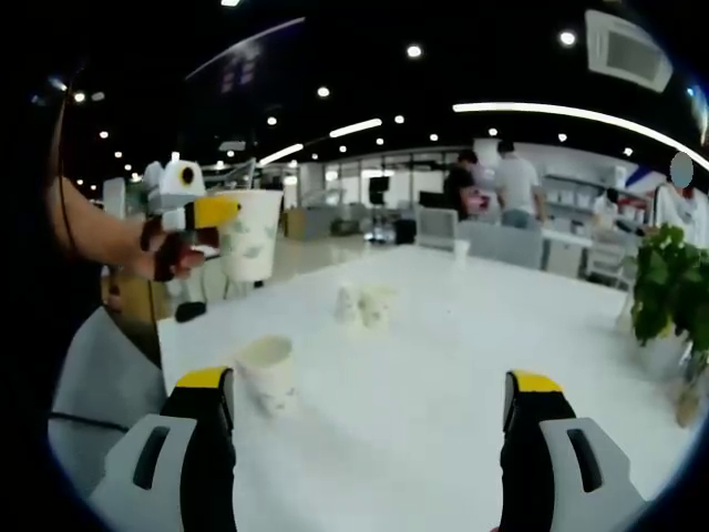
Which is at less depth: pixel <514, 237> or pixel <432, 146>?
Pixel <514, 237>.
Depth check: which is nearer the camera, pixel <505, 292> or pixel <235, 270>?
Pixel <235, 270>.
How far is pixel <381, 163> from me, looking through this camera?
577 cm.
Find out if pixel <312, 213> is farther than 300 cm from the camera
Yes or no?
Yes.
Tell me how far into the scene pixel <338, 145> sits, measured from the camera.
551 cm.
